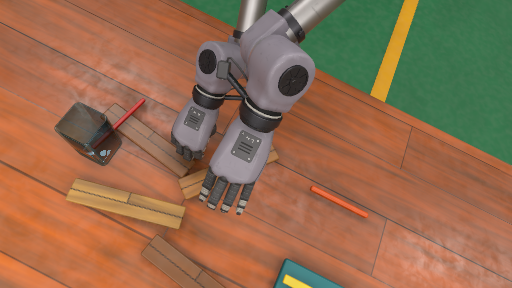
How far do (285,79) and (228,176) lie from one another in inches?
6.62

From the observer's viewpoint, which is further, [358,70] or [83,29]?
[358,70]

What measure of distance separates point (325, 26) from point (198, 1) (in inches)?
33.30

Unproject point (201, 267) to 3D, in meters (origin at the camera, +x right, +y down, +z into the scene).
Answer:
(-0.112, 0.254, 0.638)

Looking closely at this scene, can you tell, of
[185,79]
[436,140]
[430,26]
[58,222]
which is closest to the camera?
[58,222]

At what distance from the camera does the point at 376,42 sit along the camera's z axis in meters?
2.099

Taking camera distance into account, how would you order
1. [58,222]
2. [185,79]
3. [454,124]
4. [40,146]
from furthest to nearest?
[454,124]
[185,79]
[40,146]
[58,222]

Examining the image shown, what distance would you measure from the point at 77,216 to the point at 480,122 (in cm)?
227.6

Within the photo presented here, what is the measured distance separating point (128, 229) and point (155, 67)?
401 mm

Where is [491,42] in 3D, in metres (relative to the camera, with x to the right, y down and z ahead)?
(1.738, -0.749, 2.290)

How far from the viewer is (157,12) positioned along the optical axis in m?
0.857

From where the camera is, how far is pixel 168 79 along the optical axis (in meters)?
0.786

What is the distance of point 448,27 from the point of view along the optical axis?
2273 mm

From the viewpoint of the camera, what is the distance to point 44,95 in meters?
0.717

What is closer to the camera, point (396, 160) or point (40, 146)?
point (40, 146)

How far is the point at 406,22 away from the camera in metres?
2.208

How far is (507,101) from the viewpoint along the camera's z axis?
2098 millimetres

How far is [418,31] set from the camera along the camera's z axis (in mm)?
2206

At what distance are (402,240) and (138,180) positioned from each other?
24.50 inches

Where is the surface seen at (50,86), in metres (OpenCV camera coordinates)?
(-0.482, -0.135, 0.727)

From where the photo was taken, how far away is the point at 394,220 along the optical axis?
746 mm

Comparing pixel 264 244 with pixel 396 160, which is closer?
pixel 264 244

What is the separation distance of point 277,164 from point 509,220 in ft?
2.032
